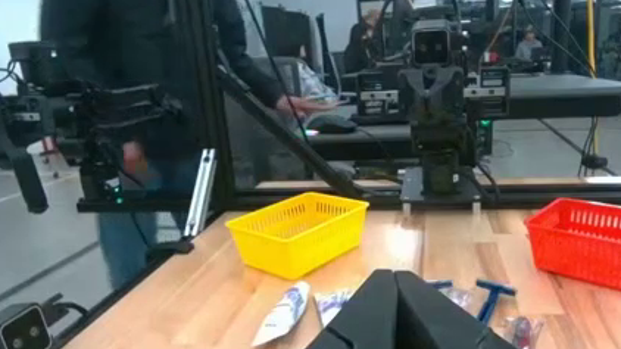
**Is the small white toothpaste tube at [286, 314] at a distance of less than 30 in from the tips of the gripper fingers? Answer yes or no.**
Yes

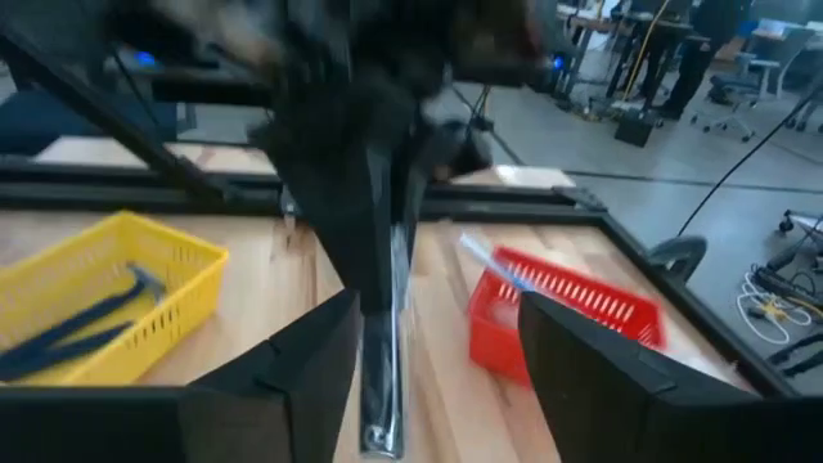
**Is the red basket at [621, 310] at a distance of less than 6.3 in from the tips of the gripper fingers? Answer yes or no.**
No

